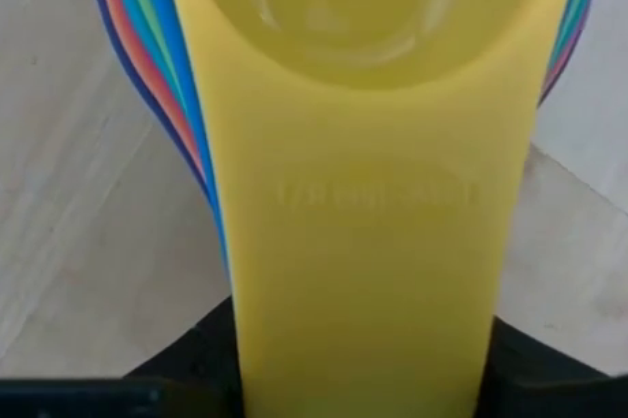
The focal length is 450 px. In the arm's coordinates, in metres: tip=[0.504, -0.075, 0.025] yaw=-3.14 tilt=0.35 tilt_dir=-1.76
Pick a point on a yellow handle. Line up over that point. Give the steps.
Yellow handle: pixel (370, 64)
Going straight down, the gripper lands at: (328, 289)
Error right in the image ≈ -0.004 m
Error up in the image ≈ 0.038 m
Image right, in the arm's axes = (cos(yaw), sin(yaw)) = (cos(-3.14), sin(-3.14)) = (-1.000, -0.002)
Image up, in the arm's axes = (-sin(yaw), cos(yaw)) = (0.002, -1.000)
Move = error right × image right + error up × image up = -0.004 × (-1.000, -0.002) + 0.038 × (0.002, -1.000) = (0.004, -0.038) m
New position = tip + move = (0.504, -0.075) + (0.004, -0.038) = (0.508, -0.113) m
Length of the move = √(0.004² + (-0.038)²) = 0.038 m
Already lined up (within 0.02 m)? 0.038 ≥ 0.02, so no
